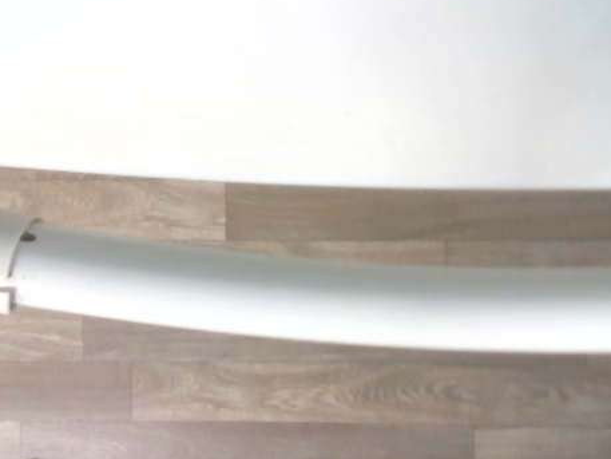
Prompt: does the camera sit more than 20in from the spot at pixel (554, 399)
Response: Yes.

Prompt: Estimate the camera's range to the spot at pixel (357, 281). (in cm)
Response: Approximately 21.9cm.

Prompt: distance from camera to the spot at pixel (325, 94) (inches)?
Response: 6.7in from the camera.

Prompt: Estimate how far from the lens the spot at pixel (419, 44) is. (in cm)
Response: 16.3cm or so.

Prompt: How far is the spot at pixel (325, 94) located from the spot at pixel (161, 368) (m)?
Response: It's about 0.740m.

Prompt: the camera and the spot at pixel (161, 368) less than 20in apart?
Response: No.

